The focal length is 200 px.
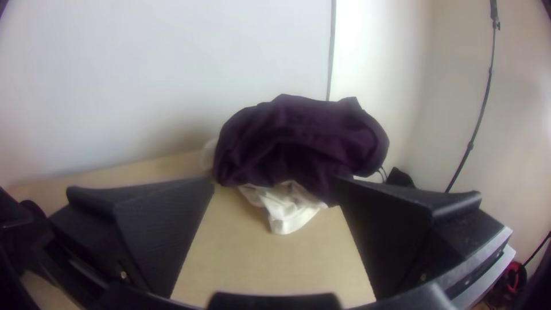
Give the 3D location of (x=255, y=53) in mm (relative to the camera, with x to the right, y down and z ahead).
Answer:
(-65, -244, 577)

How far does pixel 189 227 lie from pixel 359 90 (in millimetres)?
906

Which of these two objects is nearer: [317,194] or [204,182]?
[204,182]

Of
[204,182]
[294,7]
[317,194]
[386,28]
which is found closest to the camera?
[204,182]

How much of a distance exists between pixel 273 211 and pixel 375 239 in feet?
0.826

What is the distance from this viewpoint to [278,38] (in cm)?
58.6

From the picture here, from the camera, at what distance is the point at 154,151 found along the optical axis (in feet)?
1.837

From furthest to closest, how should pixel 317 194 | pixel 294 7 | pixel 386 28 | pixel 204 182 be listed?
pixel 386 28 → pixel 294 7 → pixel 317 194 → pixel 204 182

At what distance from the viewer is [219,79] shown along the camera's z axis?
567 millimetres

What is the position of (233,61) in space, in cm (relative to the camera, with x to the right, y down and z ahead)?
(-12.9, -21.1, 56.0)

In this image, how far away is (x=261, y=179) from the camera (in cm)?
29.6

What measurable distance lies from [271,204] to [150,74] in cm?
47.6

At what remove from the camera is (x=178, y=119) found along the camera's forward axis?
0.559 m

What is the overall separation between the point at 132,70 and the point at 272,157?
0.477 metres

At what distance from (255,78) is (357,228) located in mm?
588

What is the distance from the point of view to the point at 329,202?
0.278 meters

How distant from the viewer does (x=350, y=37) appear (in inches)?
27.30

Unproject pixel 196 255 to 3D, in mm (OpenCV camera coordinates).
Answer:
(-120, 187, 237)

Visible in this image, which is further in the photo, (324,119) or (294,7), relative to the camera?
(294,7)

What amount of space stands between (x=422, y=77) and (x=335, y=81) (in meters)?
0.880

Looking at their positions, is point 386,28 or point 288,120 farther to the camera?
point 386,28

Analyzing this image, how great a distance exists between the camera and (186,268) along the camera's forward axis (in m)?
0.213

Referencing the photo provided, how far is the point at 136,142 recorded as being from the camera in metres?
0.519
